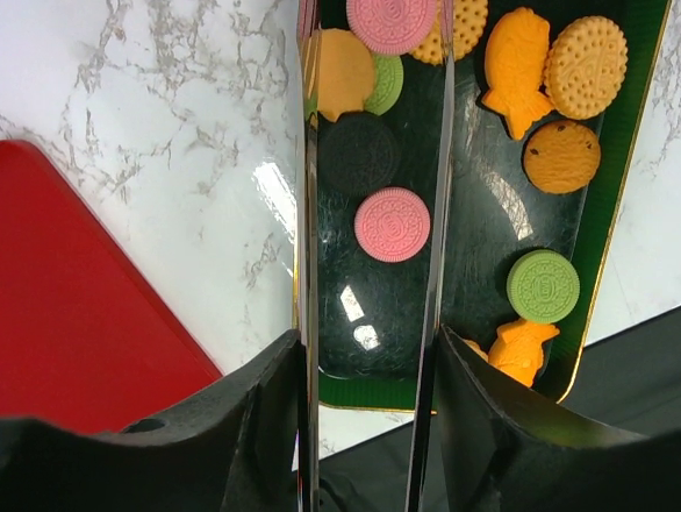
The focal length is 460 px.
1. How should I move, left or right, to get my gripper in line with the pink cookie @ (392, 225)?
right
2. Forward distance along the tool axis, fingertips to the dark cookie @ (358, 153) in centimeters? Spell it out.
thirteen centimetres
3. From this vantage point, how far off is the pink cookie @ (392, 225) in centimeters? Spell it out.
twenty-seven centimetres
